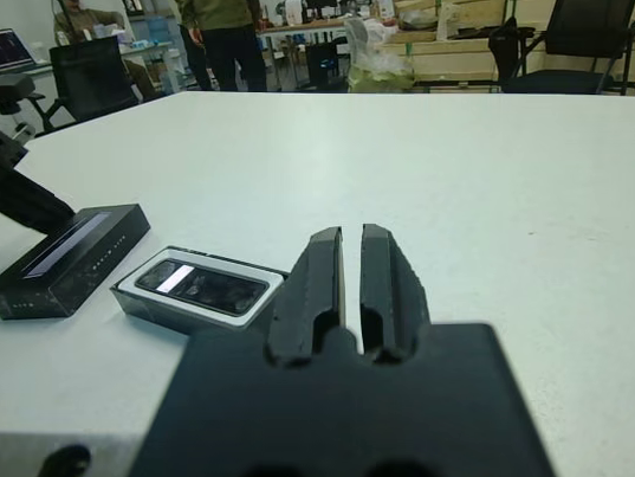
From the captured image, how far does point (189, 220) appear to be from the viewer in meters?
0.338

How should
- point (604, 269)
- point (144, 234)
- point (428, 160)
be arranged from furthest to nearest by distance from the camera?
point (428, 160) > point (144, 234) > point (604, 269)

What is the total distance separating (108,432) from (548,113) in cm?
57.6

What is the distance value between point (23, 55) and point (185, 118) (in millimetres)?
2477

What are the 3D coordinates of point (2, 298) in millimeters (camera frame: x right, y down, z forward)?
(-197, 38, 234)

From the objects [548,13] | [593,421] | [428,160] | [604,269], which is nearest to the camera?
[593,421]

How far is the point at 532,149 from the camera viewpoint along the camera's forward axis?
1.214ft

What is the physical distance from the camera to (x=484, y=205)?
288 millimetres

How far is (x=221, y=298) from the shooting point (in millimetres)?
202

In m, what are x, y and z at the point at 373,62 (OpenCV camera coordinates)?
(0.406, -1.279, 2.562)

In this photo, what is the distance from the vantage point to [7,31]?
2.354 meters

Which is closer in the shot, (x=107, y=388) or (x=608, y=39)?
(x=107, y=388)

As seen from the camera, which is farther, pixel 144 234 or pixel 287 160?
pixel 287 160

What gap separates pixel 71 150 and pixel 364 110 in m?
0.479

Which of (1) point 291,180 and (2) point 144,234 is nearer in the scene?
(2) point 144,234

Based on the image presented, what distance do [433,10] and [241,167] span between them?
310.9 centimetres

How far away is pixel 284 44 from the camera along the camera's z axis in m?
4.255

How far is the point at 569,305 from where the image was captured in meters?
0.183

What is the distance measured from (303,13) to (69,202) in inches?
155.83

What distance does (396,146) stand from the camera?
1.426ft

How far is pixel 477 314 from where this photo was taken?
189 millimetres

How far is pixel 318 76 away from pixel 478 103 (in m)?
3.555

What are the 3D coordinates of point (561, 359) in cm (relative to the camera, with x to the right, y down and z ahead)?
(11.7, 5.8, 15.7)
